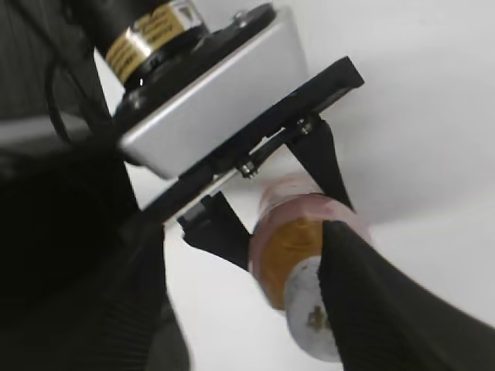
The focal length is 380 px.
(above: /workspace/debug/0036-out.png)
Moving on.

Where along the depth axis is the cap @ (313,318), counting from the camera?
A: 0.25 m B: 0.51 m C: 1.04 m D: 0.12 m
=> D: 0.12 m
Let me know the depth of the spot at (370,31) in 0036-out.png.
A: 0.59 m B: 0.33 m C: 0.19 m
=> B: 0.33 m
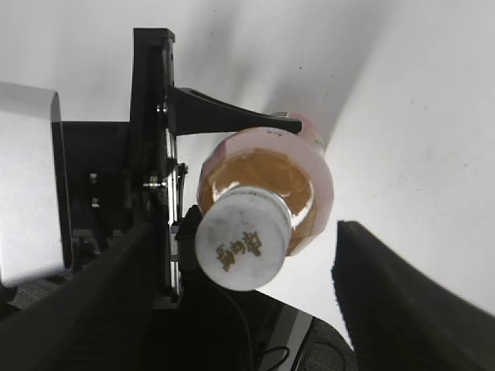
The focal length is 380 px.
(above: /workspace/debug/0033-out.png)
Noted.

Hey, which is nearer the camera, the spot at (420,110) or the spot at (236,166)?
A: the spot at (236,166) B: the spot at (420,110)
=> A: the spot at (236,166)
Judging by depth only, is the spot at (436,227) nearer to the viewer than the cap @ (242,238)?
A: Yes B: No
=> B: No
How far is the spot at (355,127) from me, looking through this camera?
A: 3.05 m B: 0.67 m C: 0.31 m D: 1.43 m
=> C: 0.31 m
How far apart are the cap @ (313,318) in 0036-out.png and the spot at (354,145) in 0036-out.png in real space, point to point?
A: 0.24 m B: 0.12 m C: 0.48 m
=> A: 0.24 m
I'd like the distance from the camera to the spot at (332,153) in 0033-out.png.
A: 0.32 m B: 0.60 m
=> A: 0.32 m
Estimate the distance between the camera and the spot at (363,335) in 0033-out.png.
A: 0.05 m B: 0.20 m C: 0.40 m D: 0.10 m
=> D: 0.10 m
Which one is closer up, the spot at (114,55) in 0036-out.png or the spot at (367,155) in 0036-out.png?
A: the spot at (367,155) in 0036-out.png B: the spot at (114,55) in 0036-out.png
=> B: the spot at (114,55) in 0036-out.png
